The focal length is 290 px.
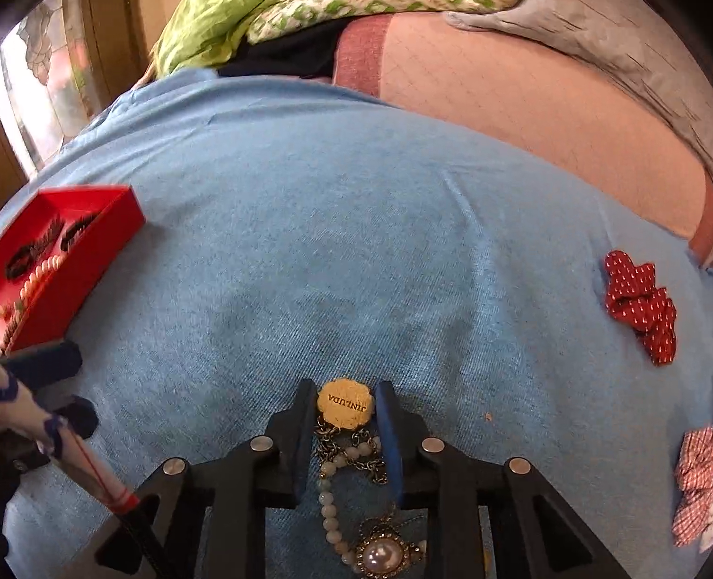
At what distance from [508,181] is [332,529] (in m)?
0.302

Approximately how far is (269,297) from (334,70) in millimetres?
497

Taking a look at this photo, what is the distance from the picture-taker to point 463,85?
1.074 feet

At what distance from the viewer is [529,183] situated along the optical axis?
25.1 cm

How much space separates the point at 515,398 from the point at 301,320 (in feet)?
0.372

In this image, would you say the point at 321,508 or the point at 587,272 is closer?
the point at 321,508

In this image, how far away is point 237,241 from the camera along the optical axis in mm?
170

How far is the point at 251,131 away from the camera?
27.9cm

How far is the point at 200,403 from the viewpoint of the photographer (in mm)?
109

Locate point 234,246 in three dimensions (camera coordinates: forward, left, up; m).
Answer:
(0.167, 0.075, 0.027)

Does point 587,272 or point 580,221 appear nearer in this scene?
point 587,272

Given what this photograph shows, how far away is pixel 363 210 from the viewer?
194 millimetres

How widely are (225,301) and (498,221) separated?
196 mm

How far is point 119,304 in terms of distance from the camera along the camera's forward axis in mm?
137

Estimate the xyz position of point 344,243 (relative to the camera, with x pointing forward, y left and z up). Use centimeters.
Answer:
(17.3, 0.7, 2.8)

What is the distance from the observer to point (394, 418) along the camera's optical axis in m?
0.091

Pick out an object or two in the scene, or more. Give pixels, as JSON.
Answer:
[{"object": "pearl necklace", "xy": [347, 455]}]

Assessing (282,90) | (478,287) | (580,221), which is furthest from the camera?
(282,90)
